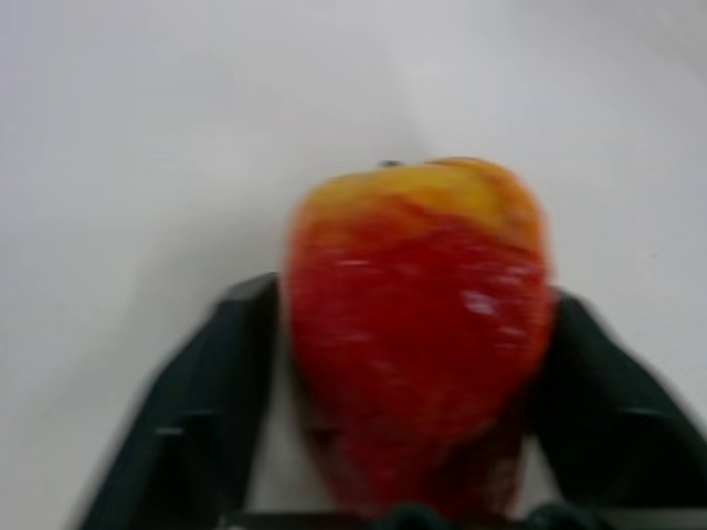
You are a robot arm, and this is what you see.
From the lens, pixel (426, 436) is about 70 millimeters away.
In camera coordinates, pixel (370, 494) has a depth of 76 millimeters.
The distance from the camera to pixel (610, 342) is 72 millimeters.
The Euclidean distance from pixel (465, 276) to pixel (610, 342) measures 28 millimeters.
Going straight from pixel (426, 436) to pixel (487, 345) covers 18 millimeters.
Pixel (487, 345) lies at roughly 68 millimeters from the camera.
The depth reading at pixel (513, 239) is 72 millimeters.
